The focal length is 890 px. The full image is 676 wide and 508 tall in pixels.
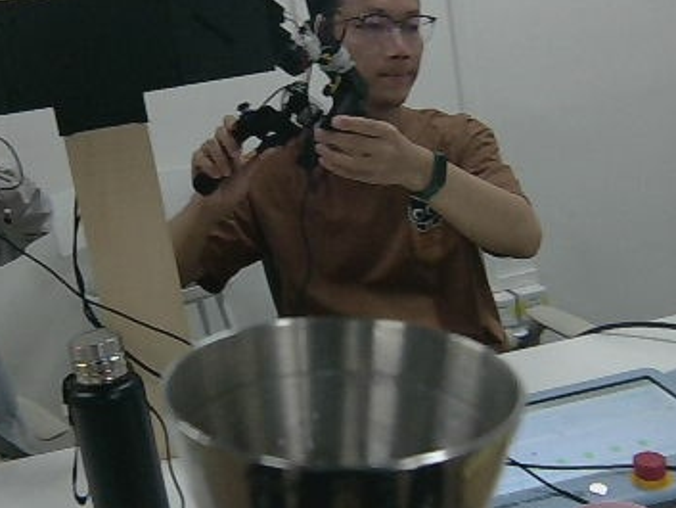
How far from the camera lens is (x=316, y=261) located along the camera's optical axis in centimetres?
148.6

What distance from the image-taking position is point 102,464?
0.799m

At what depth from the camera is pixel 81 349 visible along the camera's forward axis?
790 mm

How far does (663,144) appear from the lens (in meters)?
2.645

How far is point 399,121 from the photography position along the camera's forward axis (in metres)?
1.513

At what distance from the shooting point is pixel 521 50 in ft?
8.053

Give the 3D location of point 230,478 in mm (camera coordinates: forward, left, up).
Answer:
(159, 19, -40)

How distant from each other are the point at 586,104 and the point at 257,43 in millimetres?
1775

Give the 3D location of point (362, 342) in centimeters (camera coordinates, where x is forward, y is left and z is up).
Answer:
(20.0, -0.5, -1.9)

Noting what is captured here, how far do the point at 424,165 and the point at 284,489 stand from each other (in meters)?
1.030

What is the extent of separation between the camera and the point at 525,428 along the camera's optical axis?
3.126 feet

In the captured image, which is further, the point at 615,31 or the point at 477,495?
the point at 615,31

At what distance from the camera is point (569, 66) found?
250.8 cm

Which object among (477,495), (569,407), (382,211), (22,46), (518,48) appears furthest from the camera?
(518,48)

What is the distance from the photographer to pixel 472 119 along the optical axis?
59.24 inches

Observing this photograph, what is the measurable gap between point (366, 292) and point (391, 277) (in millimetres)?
48

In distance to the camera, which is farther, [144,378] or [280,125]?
[280,125]

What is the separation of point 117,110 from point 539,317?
107.5 cm

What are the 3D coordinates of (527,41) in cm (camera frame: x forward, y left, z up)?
(245.5, -51.5, 58.1)

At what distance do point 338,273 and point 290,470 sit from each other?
133.6 centimetres

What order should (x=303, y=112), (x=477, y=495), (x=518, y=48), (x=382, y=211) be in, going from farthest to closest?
(x=518, y=48) > (x=382, y=211) > (x=303, y=112) > (x=477, y=495)

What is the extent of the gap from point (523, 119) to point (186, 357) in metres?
2.407

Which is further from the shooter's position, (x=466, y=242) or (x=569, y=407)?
(x=466, y=242)
